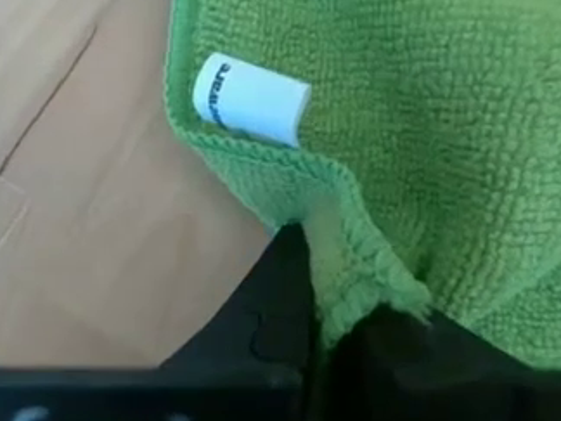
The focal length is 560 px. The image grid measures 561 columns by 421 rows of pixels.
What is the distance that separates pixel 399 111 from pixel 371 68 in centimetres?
1.1

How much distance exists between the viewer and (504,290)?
0.110 m

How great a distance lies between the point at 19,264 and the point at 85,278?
0.042 ft

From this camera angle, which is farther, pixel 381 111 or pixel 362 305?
pixel 381 111

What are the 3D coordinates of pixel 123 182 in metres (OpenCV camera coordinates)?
(-0.032, -0.006, 0.113)

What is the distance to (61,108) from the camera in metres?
0.113

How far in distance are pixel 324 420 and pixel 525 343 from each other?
5.3 centimetres

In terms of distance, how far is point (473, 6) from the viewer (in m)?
0.108

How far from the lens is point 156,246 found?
113mm

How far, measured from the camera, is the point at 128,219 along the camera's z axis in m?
0.112

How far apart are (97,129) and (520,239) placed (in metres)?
0.085

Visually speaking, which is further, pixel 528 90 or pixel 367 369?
pixel 528 90

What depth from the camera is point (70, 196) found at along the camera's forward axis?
0.365 ft

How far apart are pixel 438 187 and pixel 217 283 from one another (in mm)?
47

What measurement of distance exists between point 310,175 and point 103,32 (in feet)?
0.178

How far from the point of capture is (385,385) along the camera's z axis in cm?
6.3

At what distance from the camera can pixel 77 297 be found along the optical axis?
0.358ft

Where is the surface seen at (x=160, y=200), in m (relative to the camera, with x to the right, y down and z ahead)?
(-0.024, -0.002, 0.114)

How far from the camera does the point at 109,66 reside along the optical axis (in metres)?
0.116

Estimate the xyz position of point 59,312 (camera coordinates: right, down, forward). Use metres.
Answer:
(-0.042, 0.020, 0.108)
